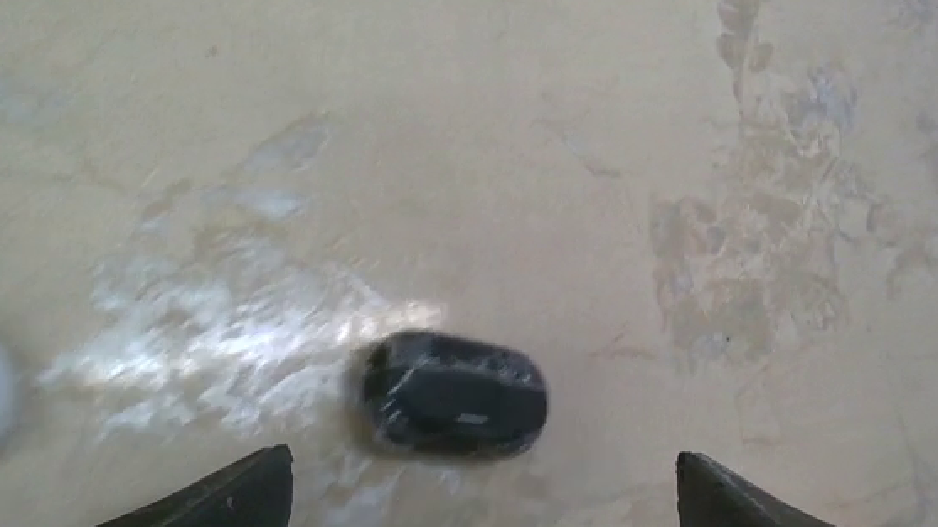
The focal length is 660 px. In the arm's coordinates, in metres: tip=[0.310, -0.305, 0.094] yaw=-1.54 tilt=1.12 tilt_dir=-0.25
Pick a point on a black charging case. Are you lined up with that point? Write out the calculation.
Black charging case: pixel (457, 396)
Going straight down, the gripper lands at: (369, 472)
Error right in the image ≈ 0.020 m
Error up in the image ≈ 0.023 m
Image right, in the arm's axes = (cos(yaw), sin(yaw)) = (cos(-1.54), sin(-1.54)) = (0.031, -1.000)
Image up, in the arm's axes = (-sin(yaw), cos(yaw)) = (1.000, 0.031)
Move = error right · image right + error up · image up = 0.020 · (0.031, -1.000) + 0.023 · (1.000, 0.031) = (0.024, -0.019) m
Target = tip + move = (0.310, -0.305) + (0.024, -0.019) = (0.334, -0.324) m
Distance to move = √(0.024² + (-0.019)²) = 0.031 m
Lined up (within 0.02 m)? 0.031 ≥ 0.02, so no
